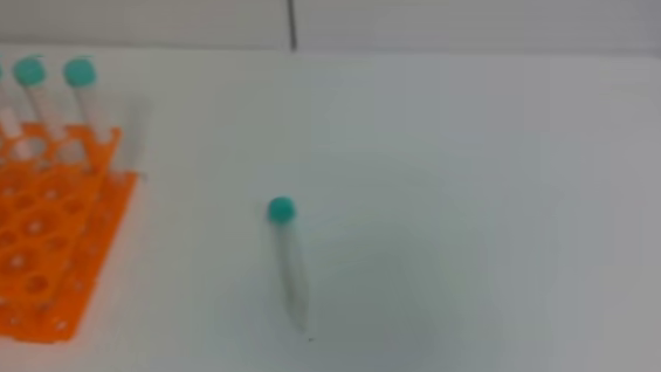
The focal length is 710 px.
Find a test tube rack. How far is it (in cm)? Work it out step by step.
Position in the image: (20, 233)
Opposite edges: (20, 339), (32, 123)
Size in the image = sqrt((32 - 20)**2 + (339 - 123)**2) = 216 px
Physical size ~ 16.0 cm
Distance from the camera = focal length * physical size / size in the image = 710 * 16.0 / 216 = 52.6 cm
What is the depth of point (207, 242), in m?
0.54
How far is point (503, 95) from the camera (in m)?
0.64
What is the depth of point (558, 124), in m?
0.61
